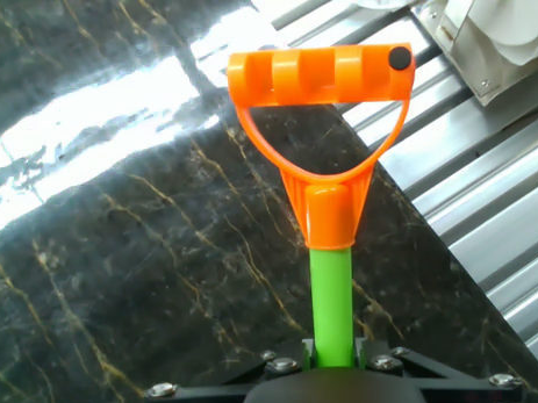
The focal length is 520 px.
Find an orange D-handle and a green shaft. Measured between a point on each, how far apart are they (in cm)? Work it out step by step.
Orange D-handle: pixel (356, 73), depth ≈ 14.1 cm
Green shaft: pixel (332, 336), depth ≈ 15.3 cm
Offset across the image ≈ 7.4 cm
Depth offset = 15.3 - 14.1 = 1.2 cm
Straight-line distance = sqrt(offset across the image^2 + depth offset^2) = sqrt(7.4^2 + 1.2^2) = 7.5 cm
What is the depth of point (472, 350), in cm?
34.1
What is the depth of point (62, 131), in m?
0.364
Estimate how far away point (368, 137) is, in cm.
37.2
